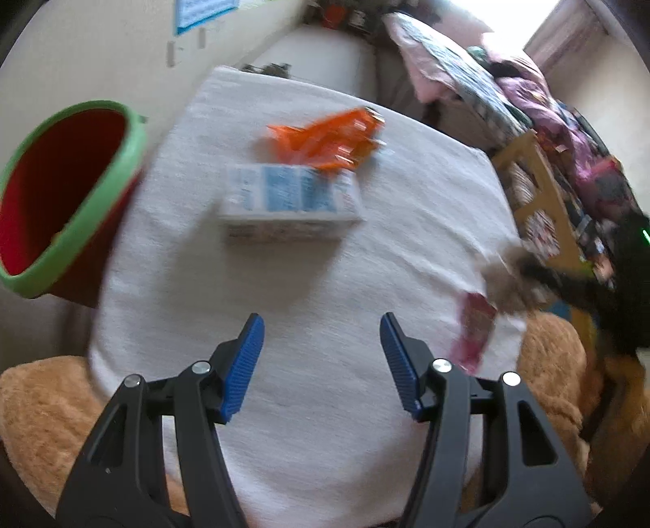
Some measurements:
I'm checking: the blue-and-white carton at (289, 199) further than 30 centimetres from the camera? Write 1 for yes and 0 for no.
0
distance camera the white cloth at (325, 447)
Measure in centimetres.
15.0 centimetres.
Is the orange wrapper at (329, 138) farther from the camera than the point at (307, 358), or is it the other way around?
The orange wrapper at (329, 138).
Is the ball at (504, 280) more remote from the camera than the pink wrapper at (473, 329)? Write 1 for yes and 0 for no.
0
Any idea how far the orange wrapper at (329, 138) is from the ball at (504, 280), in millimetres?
203 millimetres.
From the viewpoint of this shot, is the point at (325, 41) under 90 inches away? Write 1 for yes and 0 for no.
1
